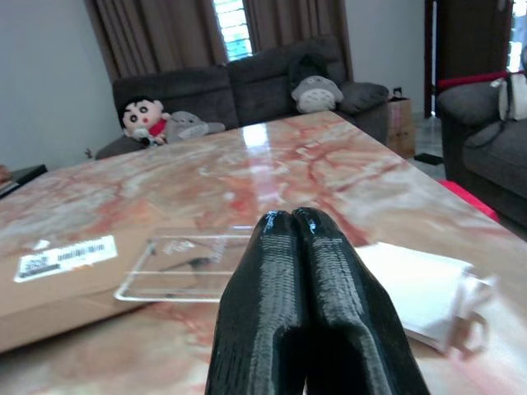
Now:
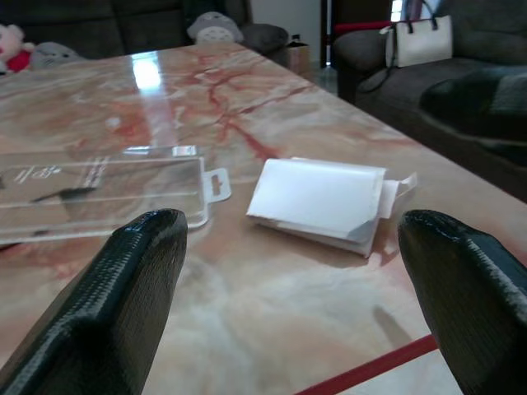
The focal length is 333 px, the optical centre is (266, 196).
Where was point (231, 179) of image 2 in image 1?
hidden
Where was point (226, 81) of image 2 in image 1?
[323, 156]
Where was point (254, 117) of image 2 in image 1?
[346, 196]
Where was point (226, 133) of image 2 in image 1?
hidden
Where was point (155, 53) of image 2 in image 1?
[263, 126]
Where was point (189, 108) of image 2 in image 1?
[291, 184]
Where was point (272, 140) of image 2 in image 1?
[361, 222]
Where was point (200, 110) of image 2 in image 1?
[300, 187]
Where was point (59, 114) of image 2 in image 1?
[189, 187]
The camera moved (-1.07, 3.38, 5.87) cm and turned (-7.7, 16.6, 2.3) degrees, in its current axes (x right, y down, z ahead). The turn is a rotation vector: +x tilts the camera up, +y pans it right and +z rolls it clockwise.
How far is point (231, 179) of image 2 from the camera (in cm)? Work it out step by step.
Match in image 1: hidden, so can't triangulate
Depth ≈ 30.1 cm
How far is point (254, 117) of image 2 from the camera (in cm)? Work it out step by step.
Match in image 1: (346, 196)
Lens distortion: small
Corrected for the turn = (346, 196) rotated by (7.7, -16.6, -2.3) degrees = (247, 150)
Shift in y = 150 − 117 = 33 px
Pixels from centre = 150 − 196 = -46 px
Depth = (focal length × move down − pixels from centre × move ahead) / shift = (333 × 3.38 − (-46) × 5.87) / 33 = (1125.54 − (-270.02)) / 33 = 1395.56 / 33 = 42.3 cm
